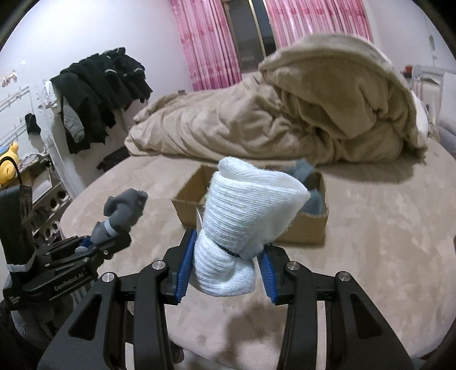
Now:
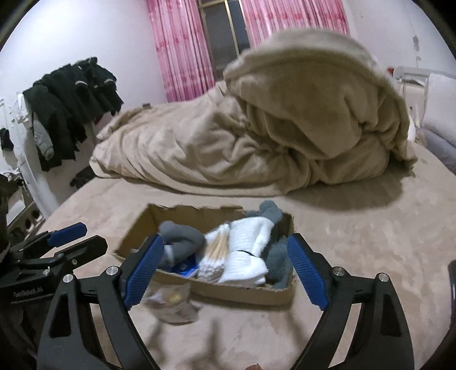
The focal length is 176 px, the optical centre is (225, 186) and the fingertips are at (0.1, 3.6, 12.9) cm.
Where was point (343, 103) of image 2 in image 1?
[358, 91]
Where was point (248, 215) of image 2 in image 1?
[288, 172]
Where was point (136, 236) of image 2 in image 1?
[186, 193]
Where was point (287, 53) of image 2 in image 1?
[315, 52]
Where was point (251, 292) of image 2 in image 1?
[295, 219]
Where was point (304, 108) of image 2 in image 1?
[328, 95]
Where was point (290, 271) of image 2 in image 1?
[324, 207]
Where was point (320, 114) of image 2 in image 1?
[341, 100]
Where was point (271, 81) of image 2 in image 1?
[303, 73]
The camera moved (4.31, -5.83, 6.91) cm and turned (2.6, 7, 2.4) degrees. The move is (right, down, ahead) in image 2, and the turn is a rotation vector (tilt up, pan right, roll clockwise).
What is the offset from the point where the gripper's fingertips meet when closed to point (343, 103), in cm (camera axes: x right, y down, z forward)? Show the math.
In image 1: (358, 91)
Lens distortion: too large to triangulate
Depth by eye: about 20.4 cm
Right of the camera: about 18.3 cm
Down from the camera: about -12.9 cm
Offset = (right, down, depth) - fingertips = (18.3, -12.9, 20.4) - (0.1, 3.6, 12.9) = (18.2, -16.5, 7.5) cm
If I closed now, would that point be between the fingertips? no
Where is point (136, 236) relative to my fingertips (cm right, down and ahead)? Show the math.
In image 1: (186, 193)
Lens distortion: too large to triangulate
Depth by eye: about 26.5 cm
Right of the camera: about -15.3 cm
Down from the camera: about 8.6 cm
Offset = (right, down, depth) - fingertips = (-15.3, 8.6, 26.5) - (0.1, 3.6, 12.9) = (-15.4, 5.0, 13.6) cm
If I closed now, would that point be between the fingertips? no
